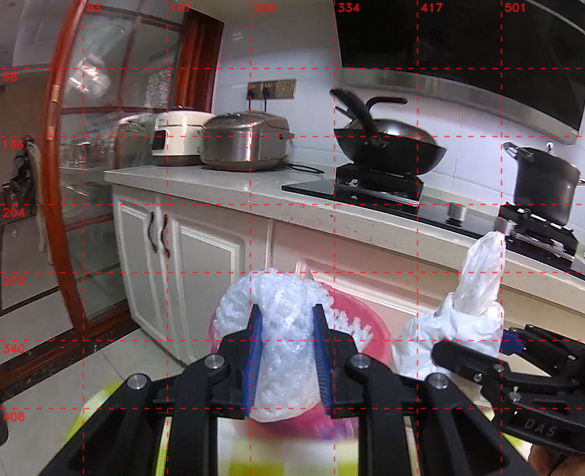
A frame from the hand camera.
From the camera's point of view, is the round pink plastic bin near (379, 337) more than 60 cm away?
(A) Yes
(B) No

(B) No

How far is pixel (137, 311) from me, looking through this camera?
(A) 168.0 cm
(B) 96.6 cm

(B) 96.6 cm

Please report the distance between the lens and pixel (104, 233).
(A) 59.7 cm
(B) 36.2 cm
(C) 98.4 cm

(C) 98.4 cm

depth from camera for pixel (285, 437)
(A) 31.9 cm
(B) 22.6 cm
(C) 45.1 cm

(B) 22.6 cm

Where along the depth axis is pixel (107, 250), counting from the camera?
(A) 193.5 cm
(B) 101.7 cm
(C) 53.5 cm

(B) 101.7 cm

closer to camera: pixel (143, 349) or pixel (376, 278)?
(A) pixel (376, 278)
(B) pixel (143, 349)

(A) pixel (376, 278)

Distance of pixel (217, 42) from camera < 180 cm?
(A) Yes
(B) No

(A) Yes

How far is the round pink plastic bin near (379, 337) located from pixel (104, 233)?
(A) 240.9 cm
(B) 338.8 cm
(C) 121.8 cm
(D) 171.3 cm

(C) 121.8 cm

